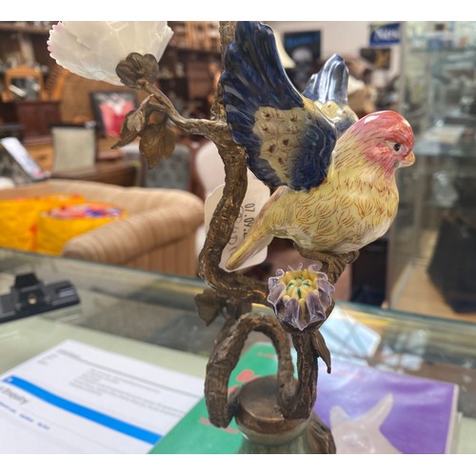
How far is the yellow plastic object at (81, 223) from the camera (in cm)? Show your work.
Endpoints: (36, 251), (112, 205)
Actual size ~ 30.3 cm
Size in pixels = sqrt((112 - 36)**2 + (251 - 205)**2) = 89 px
Focal length ~ 490 px
Depth = focal length * actual size / size in pixels = 490 * 30.3 / 89 = 166.8 cm
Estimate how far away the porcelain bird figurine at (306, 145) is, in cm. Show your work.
Endpoints: (238, 21), (236, 268)
Actual size ~ 20.9 cm
Size in pixels = sqrt((238 - 236)**2 + (268 - 21)**2) = 247 px
Depth = focal length * actual size / size in pixels = 490 * 20.9 / 247 = 41.5 cm
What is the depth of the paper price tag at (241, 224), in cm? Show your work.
Endpoints: (247, 170), (247, 268)
Actual size ~ 10.5 cm
Size in pixels = 268 - 170 = 98 px
Depth = focal length * actual size / size in pixels = 490 * 10.5 / 98 = 52.5 cm
